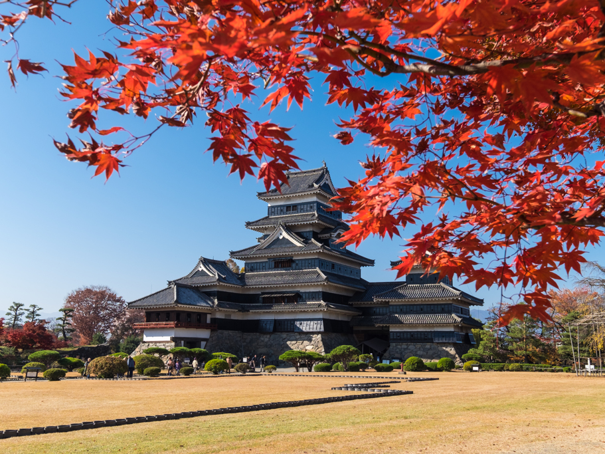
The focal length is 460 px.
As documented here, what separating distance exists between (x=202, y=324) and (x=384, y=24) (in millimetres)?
34655

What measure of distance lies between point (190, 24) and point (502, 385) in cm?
1861

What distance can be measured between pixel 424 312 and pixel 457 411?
26.5 metres

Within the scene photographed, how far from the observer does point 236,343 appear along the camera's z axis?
3706 centimetres

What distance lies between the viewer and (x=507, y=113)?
10.5 ft

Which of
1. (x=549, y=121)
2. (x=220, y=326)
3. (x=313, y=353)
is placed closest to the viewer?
(x=549, y=121)

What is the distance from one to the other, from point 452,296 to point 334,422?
2778 cm

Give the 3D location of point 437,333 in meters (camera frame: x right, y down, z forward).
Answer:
(10.07, 7.93, 34.34)

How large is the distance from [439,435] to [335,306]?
28.7 meters

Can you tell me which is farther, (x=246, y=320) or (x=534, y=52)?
(x=246, y=320)

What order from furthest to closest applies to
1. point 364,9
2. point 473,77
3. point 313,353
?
point 313,353
point 473,77
point 364,9

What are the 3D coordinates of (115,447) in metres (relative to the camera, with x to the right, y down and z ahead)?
(-2.47, 2.90, 6.18)

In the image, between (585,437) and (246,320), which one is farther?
(246,320)

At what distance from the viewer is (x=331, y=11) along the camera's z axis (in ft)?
8.28

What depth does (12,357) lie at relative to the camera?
3140 cm

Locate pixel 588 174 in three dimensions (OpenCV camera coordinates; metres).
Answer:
(2.33, -0.43, 3.73)

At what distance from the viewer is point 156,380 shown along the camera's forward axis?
2186 centimetres

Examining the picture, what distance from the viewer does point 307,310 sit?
35188 millimetres

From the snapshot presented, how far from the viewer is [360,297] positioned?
38588 mm

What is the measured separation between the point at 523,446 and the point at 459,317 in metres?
29.3

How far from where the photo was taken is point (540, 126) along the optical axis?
367 centimetres

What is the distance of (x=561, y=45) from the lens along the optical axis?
7.70 feet
